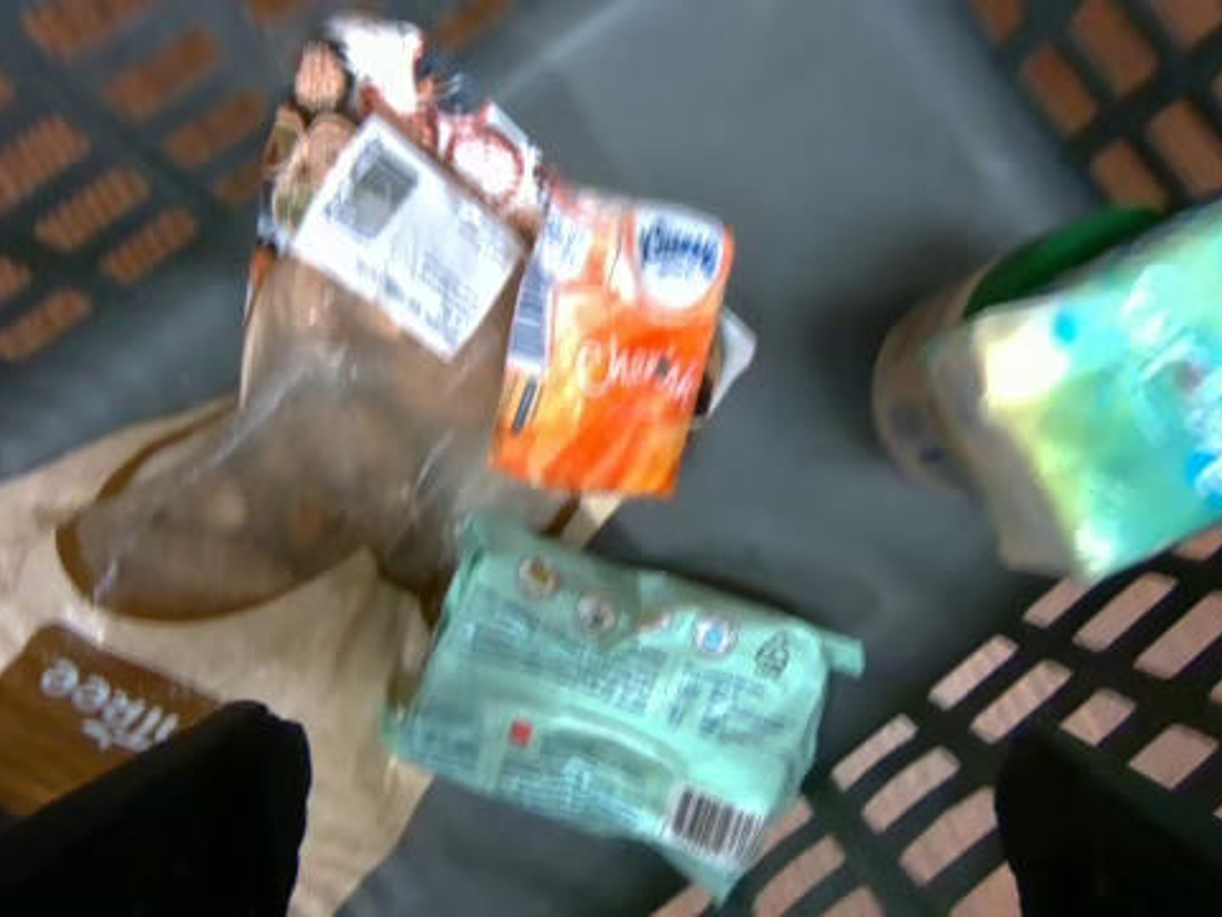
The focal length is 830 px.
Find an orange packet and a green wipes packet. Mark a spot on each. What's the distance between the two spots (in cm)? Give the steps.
Orange packet: pixel (622, 291), depth ≈ 20.0 cm
Green wipes packet: pixel (617, 709), depth ≈ 22.2 cm
Offset across the image ≈ 10.7 cm
Depth offset = 22.2 − 20.0 = 2.2 cm
Total distance = √(offset across the image² + depth offset²) = √(10.7² + 2.2²) = 10.9 cm
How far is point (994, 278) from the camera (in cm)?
19.0
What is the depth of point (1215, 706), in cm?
17.0
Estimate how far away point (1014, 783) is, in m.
0.093
